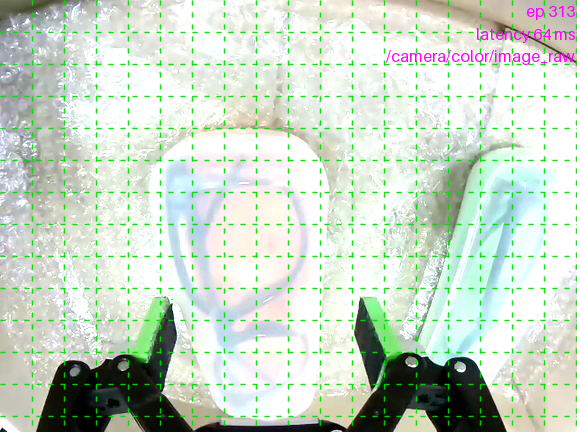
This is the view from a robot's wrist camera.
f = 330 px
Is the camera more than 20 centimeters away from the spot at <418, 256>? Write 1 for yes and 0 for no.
0
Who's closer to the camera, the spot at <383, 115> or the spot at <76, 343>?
the spot at <383, 115>
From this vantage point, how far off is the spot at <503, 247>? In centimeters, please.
11.6 centimeters
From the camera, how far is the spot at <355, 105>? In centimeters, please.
11.5 centimeters
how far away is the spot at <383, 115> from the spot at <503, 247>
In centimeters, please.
7.5 centimeters
